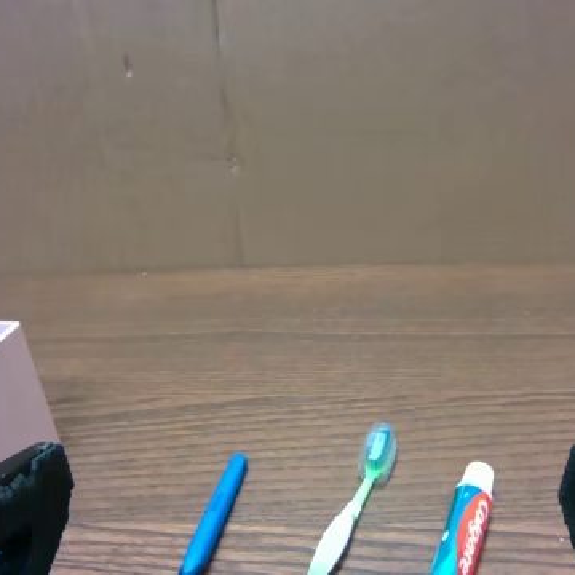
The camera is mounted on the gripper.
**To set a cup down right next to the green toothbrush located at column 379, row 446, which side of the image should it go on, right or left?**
Right

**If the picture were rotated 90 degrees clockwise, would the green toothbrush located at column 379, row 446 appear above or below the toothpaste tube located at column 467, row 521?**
Above

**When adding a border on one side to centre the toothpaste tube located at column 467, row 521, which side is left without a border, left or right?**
Left

